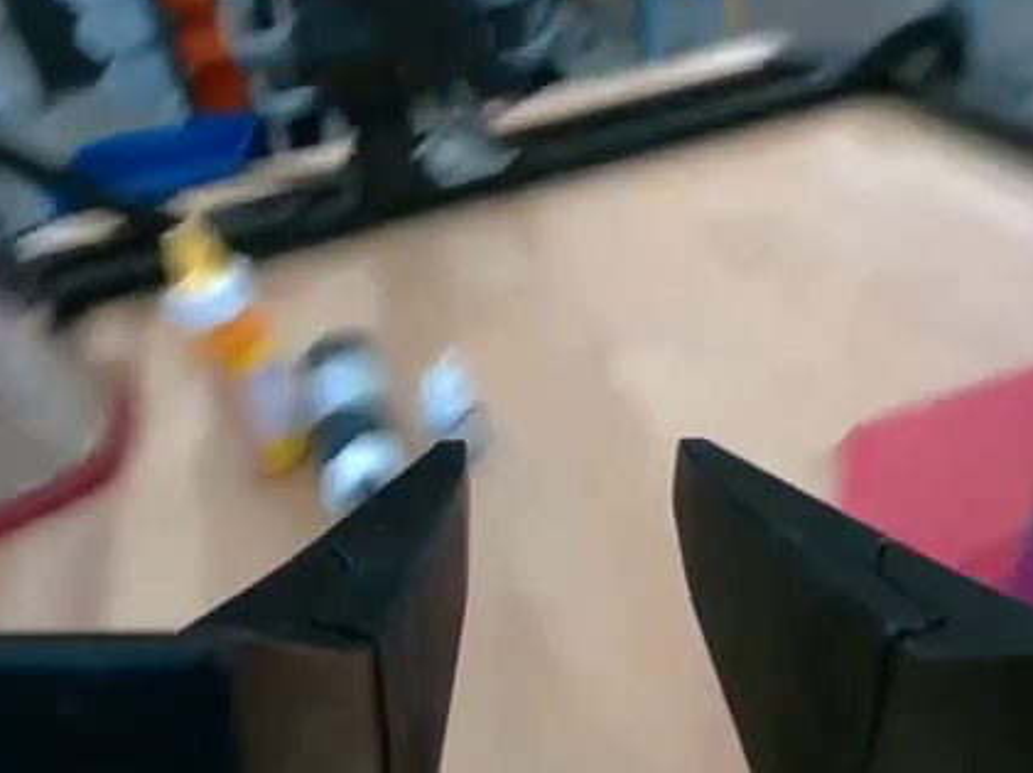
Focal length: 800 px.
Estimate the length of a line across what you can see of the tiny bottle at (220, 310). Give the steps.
True size ≈ 11.0 cm
Opposite edges: (172, 232), (306, 446)
Size in pixels = sqrt((306 - 172)^2 + (446 - 232)^2) = 252 px
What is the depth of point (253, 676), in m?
0.036
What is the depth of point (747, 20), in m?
3.419
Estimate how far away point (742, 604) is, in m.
0.083
